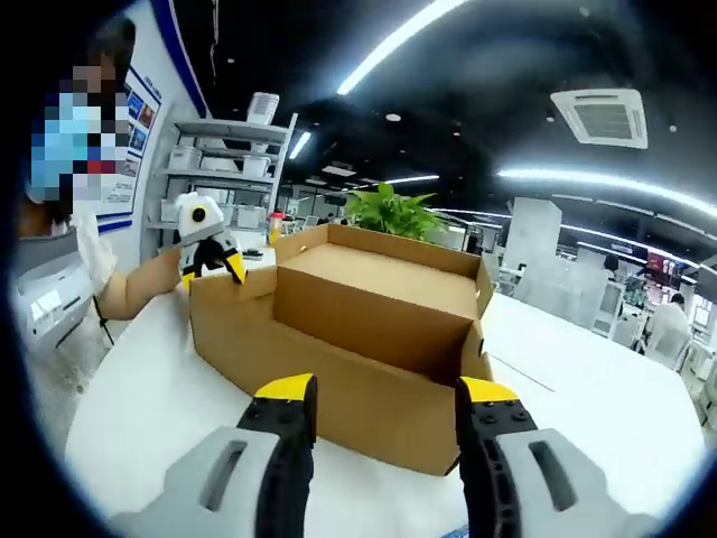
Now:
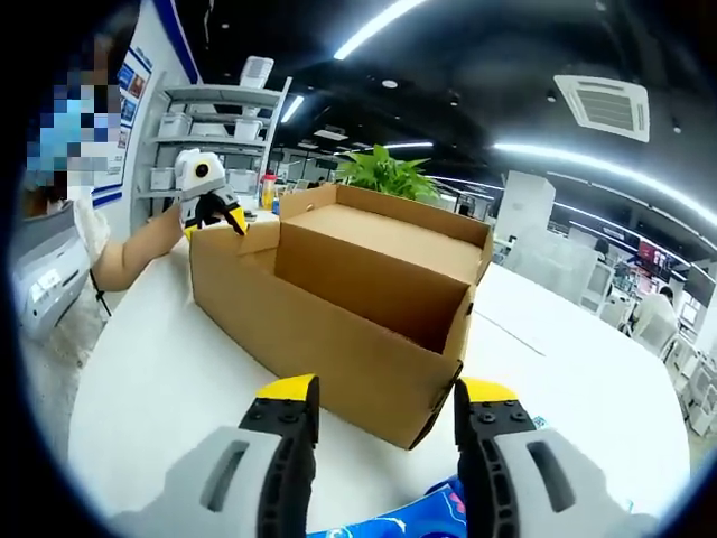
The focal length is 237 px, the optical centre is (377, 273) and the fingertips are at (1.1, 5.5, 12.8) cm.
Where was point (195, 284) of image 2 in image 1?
[195, 330]
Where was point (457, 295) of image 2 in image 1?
[462, 331]
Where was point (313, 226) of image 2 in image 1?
[307, 269]
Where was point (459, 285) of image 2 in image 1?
[462, 321]
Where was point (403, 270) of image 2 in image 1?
[401, 309]
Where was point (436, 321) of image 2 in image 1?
[443, 358]
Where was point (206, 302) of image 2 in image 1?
[206, 349]
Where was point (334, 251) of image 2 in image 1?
[329, 293]
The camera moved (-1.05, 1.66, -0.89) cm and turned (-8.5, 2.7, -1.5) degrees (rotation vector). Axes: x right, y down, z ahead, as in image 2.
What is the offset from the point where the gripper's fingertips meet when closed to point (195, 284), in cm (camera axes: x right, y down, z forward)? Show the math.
Same point in image 1: (195, 330)
Lens distortion: too large to triangulate
Depth ~ 22.0 cm
Right of the camera ~ -21.7 cm
Down from the camera ~ 1.3 cm
Offset = (right, down, depth) - fingertips = (-21.7, 1.3, 22.0) - (1.1, 5.5, 12.8) = (-22.8, -4.2, 9.2) cm
Is that point where the fingertips would close? no
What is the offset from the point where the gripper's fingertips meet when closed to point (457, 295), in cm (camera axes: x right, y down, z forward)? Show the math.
Same point in image 1: (462, 331)
Lens distortion: too large to triangulate
Depth ~ 25.0 cm
Right of the camera ~ 8.9 cm
Down from the camera ~ 2.4 cm
Offset = (right, down, depth) - fingertips = (8.9, 2.4, 25.0) - (1.1, 5.5, 12.8) = (7.8, -3.1, 12.2) cm
Is that point where the fingertips would close? no
